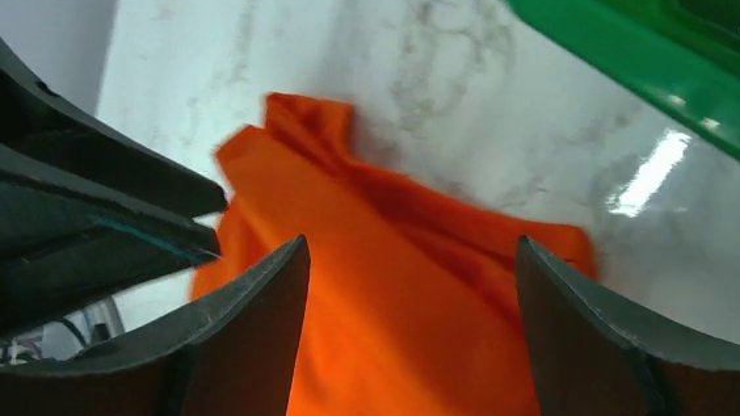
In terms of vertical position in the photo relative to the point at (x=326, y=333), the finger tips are further up.
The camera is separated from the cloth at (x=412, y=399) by 17.6 centimetres.
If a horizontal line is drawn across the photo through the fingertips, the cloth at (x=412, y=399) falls below it.
